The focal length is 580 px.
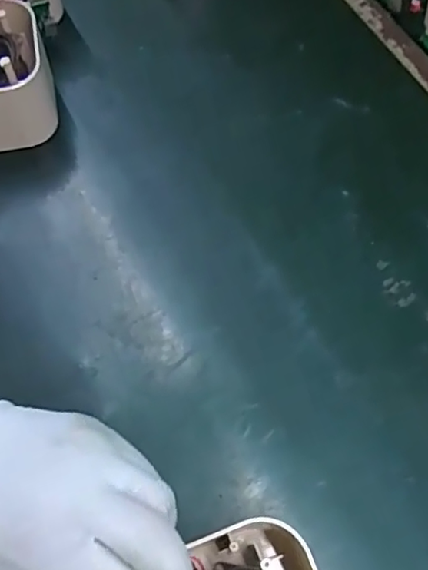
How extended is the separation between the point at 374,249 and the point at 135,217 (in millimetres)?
171

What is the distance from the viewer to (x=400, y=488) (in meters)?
0.337

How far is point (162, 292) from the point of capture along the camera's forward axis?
39.0 cm

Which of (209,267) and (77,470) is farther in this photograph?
(209,267)

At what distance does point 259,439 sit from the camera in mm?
350

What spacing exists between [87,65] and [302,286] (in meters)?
0.264

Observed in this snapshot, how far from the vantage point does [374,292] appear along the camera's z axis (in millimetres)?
393

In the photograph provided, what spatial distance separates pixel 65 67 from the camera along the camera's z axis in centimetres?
48.9

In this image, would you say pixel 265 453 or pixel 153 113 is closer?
pixel 265 453

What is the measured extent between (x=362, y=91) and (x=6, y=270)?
0.307 meters

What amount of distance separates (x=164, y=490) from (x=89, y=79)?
0.349m

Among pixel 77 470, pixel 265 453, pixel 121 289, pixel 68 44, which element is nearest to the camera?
pixel 77 470

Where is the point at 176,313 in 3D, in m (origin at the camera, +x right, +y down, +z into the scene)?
(-0.025, 0.020, 0.384)

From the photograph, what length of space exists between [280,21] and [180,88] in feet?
0.385

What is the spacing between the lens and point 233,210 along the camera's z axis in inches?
16.47

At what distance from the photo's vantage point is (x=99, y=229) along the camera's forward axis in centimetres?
41.0

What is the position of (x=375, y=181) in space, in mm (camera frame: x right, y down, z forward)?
(120, -76, 428)

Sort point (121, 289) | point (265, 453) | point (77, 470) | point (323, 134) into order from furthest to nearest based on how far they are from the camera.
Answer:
point (323, 134) > point (121, 289) > point (265, 453) > point (77, 470)

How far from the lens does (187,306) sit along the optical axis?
1.266ft

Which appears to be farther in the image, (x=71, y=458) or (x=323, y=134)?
(x=323, y=134)

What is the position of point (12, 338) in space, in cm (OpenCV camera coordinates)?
(-12.9, 3.5, 37.4)

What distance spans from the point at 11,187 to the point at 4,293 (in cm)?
8.6

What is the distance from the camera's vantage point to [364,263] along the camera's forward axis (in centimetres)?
40.0
